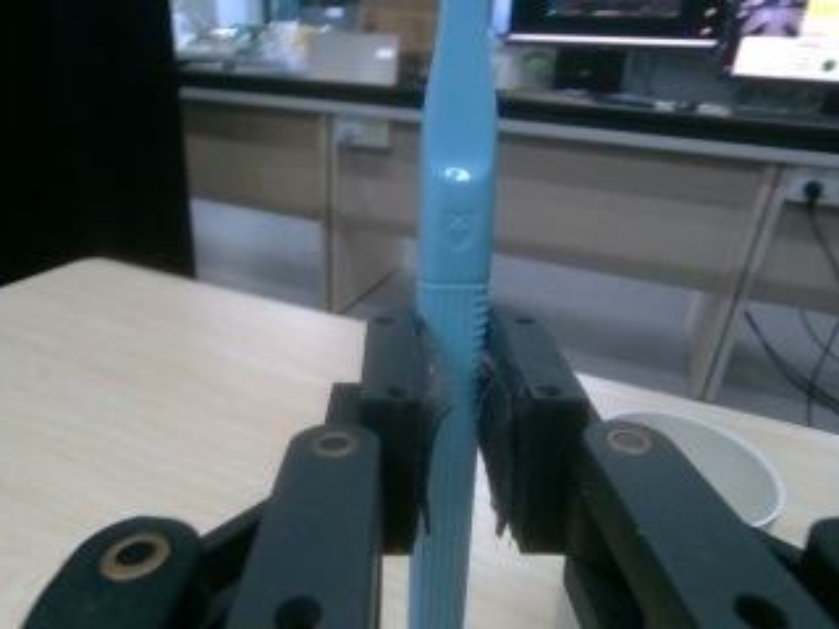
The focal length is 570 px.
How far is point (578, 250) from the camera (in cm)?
144.1
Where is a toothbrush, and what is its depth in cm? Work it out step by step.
Pixel: (457, 184)
Edge pixels: (421, 313), (486, 315)
Apparent size = sqrt((486 - 421)^2 + (315 - 313)^2) = 65 px
Physical size ≈ 1.1 cm
Depth = focal length * physical size / apparent size = 570 * 1.1 / 65 = 9.6 cm
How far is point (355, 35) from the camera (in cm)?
153.2
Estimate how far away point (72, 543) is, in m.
0.308
